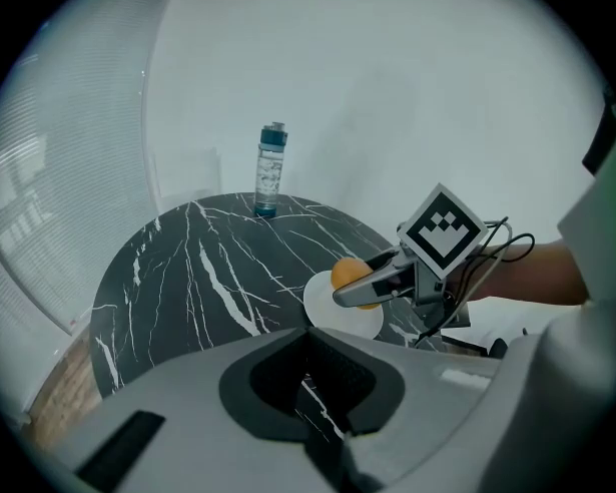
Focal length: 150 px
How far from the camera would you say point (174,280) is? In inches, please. 9
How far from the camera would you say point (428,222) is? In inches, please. 5
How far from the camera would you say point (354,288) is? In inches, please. 7
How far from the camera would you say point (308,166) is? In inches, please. 27
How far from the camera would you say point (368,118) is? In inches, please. 19
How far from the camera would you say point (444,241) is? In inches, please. 4
